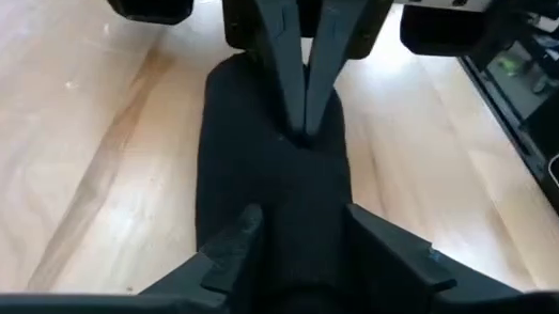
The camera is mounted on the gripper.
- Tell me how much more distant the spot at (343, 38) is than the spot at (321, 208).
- 35 mm
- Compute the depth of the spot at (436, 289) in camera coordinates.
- 58 mm
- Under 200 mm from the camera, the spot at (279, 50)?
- Yes
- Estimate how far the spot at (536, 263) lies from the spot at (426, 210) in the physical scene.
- 63 mm
